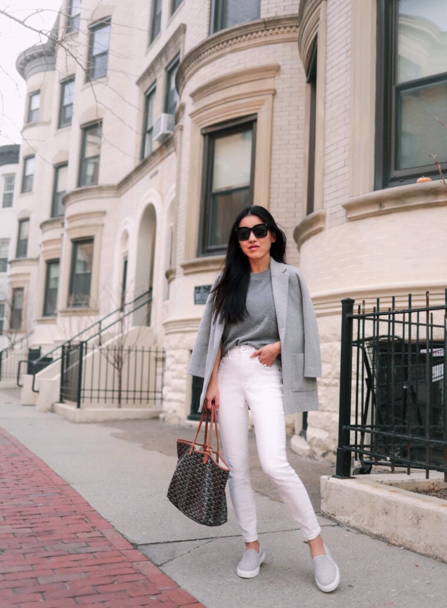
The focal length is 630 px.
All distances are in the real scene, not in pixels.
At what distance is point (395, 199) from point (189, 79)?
6362mm

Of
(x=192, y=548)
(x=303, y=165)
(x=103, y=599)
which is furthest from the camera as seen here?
(x=303, y=165)

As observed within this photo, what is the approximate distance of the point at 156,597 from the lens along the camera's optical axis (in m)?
3.13

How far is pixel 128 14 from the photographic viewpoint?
58.7ft

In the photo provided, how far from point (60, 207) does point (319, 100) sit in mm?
15596

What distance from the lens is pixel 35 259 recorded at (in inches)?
1061

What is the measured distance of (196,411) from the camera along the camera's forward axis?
10.8 meters

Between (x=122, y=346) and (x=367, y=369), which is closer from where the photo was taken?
(x=367, y=369)

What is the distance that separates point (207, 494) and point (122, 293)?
11543 mm

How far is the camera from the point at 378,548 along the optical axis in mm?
3928

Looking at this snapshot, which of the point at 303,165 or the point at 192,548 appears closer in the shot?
the point at 192,548

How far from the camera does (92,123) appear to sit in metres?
19.0

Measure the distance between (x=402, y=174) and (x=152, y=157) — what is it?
920 centimetres

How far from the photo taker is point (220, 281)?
12.1 feet

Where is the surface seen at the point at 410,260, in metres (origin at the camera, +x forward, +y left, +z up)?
(6.27, -1.87, 0.43)

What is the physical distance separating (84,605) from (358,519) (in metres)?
2.08

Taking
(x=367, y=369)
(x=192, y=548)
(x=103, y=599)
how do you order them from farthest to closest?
(x=367, y=369) → (x=192, y=548) → (x=103, y=599)

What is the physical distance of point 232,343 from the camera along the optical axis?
3.55m

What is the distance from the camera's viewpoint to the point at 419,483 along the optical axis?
4711 millimetres

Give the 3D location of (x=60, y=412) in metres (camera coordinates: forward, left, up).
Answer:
(12.07, 3.12, -2.08)

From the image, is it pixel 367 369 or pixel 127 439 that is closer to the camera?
pixel 367 369

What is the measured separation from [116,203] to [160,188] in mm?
3818

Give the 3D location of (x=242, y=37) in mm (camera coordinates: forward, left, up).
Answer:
(10258, -312, 4353)
